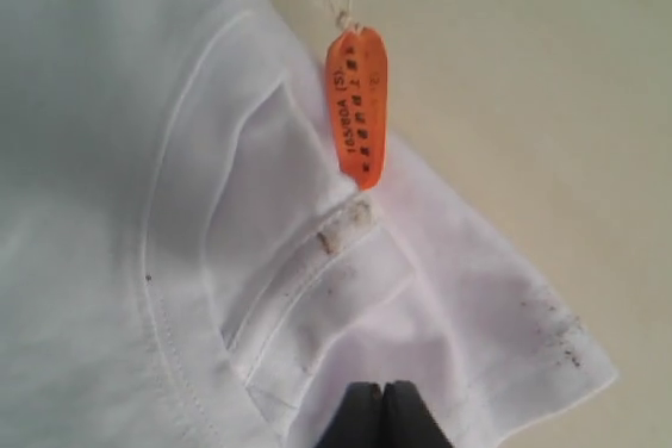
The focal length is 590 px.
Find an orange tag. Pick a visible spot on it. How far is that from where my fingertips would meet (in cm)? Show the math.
Where the fingertips would meet: at (376, 419), depth: about 12.0 cm
Orange tag: at (355, 58), depth: about 16.9 cm
Ahead = object depth - fingertip depth = 16.9 - 12.0 = 4.9 cm
Right of the fingertips: about -0.6 cm
Down from the fingertips: about -9.0 cm
Straight-line distance = sqrt(ahead^2 + right^2 + down^2) = sqrt(4.9^2 + (-0.6)^2 + (-9.0)^2) = 10.3 cm
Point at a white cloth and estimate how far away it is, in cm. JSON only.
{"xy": [199, 279], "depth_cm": 17.7}
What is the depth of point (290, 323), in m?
0.177
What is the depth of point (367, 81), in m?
0.171
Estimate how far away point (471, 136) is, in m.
0.201
